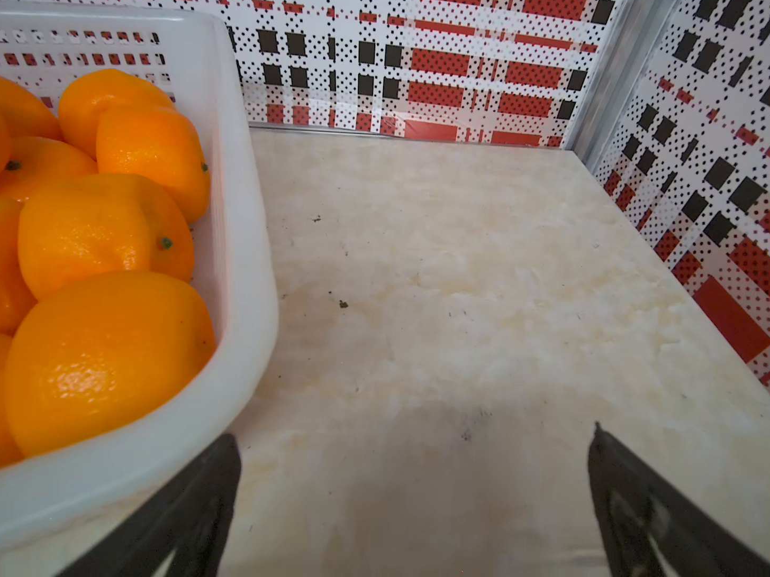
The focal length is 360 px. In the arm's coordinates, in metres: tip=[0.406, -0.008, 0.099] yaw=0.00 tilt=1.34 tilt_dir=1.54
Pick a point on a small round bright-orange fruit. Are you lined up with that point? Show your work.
Small round bright-orange fruit: at (109, 89)
Where the gripper would land if lowered straight down: (382, 554)
Gap right in the image ≈ -0.204 m
Gap up in the image ≈ 0.206 m
Image right, in the arm's axes = (cos(yaw), sin(yaw)) = (cos(0.00), sin(0.00)) = (1.000, 0.000)
Image up, in the arm's axes = (-sin(yaw), cos(yaw)) = (0.000, 1.000)
Move = gap right × image right + gap up × image up = -0.204 × (1.000, 0.000) + 0.206 × (0.000, 1.000) = (-0.204, 0.206) m
New position = tip + move = (0.406, -0.008) + (-0.204, 0.206) = (0.202, 0.198) m
Distance to move = √((-0.204)² + 0.206²) = 0.290 m
Lined up (within 0.02 m)? 0.290 ≥ 0.02, so no
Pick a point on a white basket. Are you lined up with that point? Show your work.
White basket: at (42, 44)
Where the gripper would land if lowered straight down: (382, 554)
Gap right in the image ≈ -0.273 m
Gap up in the image ≈ 0.248 m
Image right, in the arm's axes = (cos(yaw), sin(yaw)) = (cos(0.00), sin(0.00)) = (1.000, 0.000)
Image up, in the arm's axes = (-sin(yaw), cos(yaw)) = (0.000, 1.000)
Move = gap right × image right + gap up × image up = -0.273 × (1.000, 0.000) + 0.248 × (0.000, 1.000) = (-0.273, 0.248) m
New position = tip + move = (0.406, -0.008) + (-0.273, 0.248) = (0.133, 0.240) m
Distance to move = √((-0.273)² + 0.248²) = 0.369 m
Lined up (within 0.02 m)? 0.369 ≥ 0.02, so no
